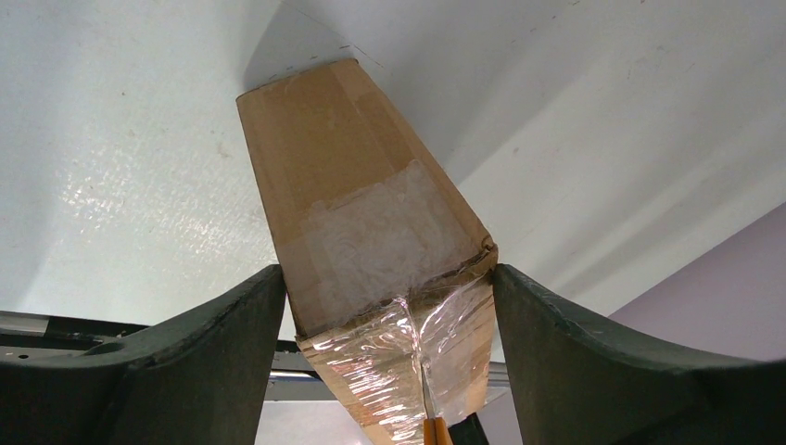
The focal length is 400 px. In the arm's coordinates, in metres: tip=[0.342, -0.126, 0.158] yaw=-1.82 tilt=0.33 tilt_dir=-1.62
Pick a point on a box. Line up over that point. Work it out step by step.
Box: pixel (386, 249)
Where the gripper would land: (389, 270)
Gap right in the image ≈ -0.002 m
Gap up in the image ≈ 0.016 m
Image right, in the arm's axes = (cos(yaw), sin(yaw)) = (cos(-1.82), sin(-1.82)) = (-0.247, -0.969)
Image up, in the arm's axes = (-sin(yaw), cos(yaw)) = (0.969, -0.247)
Move = gap right · image right + gap up · image up = -0.002 · (-0.247, -0.969) + 0.016 · (0.969, -0.247) = (0.016, -0.002) m
Target = tip + move = (0.342, -0.126) + (0.016, -0.002) = (0.358, -0.128) m
Length of the move = √(0.016² + (-0.002)²) = 0.016 m
Lined up to begin with (within 0.02 m)? 0.016 < 0.02, so yes
